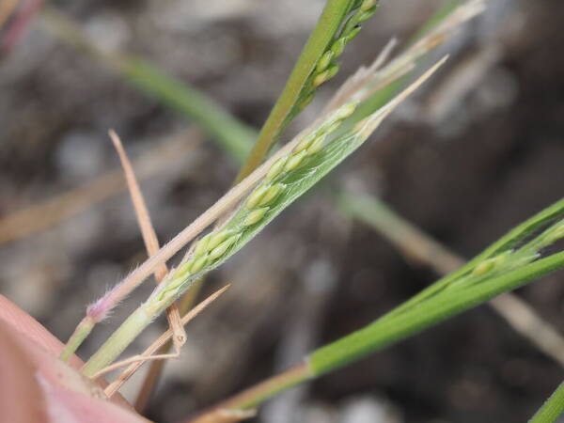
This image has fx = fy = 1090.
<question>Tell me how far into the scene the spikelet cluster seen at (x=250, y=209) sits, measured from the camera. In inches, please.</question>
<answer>4.3in</answer>
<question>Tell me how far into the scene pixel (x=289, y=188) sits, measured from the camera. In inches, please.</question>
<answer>4.3in</answer>
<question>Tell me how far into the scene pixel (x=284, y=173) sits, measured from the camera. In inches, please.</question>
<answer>4.2in</answer>
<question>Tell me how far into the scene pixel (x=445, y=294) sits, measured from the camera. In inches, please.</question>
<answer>4.6in</answer>
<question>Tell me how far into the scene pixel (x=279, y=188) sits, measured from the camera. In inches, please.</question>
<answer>4.2in</answer>
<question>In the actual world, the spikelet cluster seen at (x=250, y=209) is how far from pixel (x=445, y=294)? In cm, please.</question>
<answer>2.4cm</answer>
